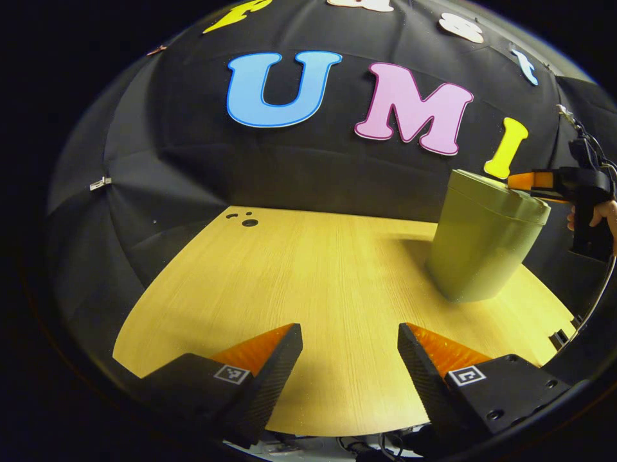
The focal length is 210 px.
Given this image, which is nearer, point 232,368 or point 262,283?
point 232,368

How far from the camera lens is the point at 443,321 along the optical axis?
298 millimetres

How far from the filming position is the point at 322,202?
0.70m

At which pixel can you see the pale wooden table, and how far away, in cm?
[295,282], 42.2 cm

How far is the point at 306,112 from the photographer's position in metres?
0.49

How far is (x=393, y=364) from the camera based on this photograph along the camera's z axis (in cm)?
23.0

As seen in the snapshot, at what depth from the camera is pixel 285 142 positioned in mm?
565

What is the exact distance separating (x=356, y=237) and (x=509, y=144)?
0.72m

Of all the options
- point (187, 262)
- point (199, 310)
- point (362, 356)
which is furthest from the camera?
point (187, 262)

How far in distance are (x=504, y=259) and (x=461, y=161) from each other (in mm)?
426

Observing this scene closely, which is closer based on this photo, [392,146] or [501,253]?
[501,253]

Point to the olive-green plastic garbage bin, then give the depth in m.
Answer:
(484, 246), 0.268 m

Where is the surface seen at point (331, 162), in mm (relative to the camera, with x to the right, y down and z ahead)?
(63, -238, 596)

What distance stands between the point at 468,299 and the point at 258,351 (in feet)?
1.48

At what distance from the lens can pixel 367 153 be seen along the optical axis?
562 mm

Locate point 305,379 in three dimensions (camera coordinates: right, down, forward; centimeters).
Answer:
(-1.7, 23.3, 21.7)

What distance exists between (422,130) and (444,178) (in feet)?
0.68

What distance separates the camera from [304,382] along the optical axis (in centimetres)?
21.2

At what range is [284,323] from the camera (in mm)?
319
